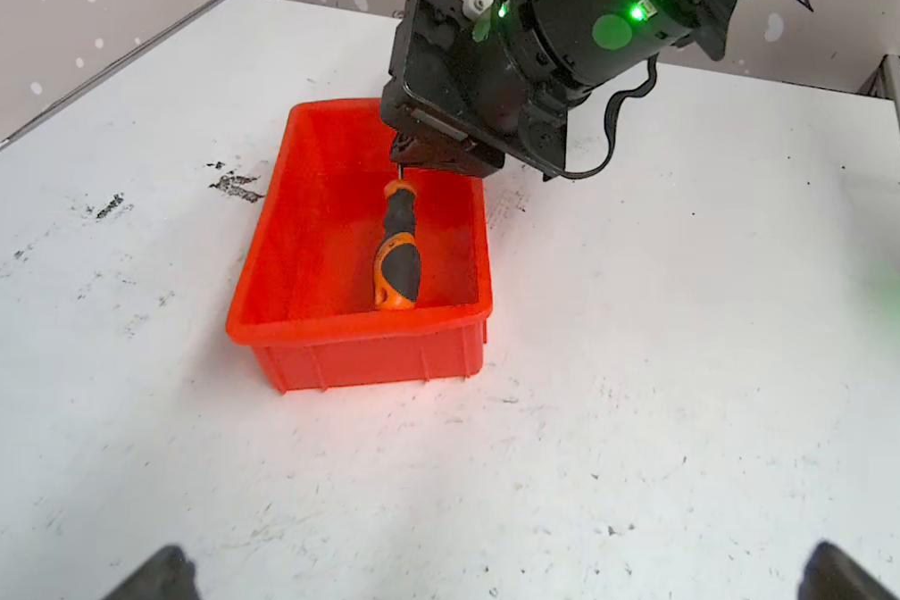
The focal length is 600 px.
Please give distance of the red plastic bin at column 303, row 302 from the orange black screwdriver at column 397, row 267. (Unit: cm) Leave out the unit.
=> 9
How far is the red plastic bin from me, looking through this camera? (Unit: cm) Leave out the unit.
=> 38
